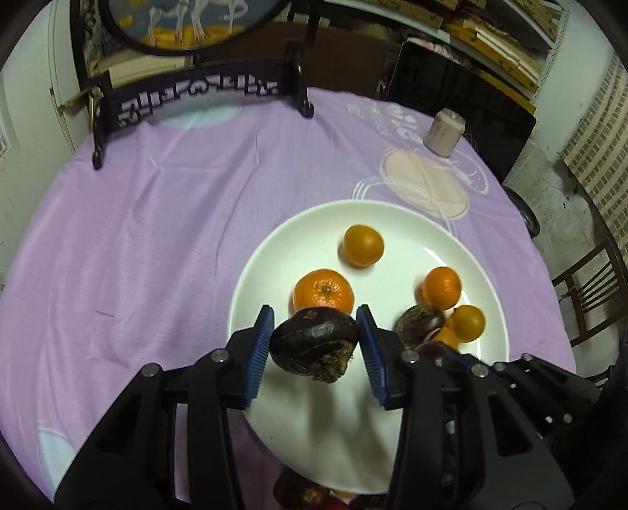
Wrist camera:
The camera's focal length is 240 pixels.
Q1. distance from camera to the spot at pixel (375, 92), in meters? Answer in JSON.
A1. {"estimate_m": 0.931}

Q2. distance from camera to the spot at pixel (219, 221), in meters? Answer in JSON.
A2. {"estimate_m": 0.221}

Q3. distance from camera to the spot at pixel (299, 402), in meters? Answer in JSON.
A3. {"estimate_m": 0.146}

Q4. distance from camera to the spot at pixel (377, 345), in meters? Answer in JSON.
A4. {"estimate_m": 0.086}

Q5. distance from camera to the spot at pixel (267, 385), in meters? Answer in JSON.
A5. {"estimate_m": 0.143}

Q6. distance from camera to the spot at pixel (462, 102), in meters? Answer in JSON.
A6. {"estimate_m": 1.473}

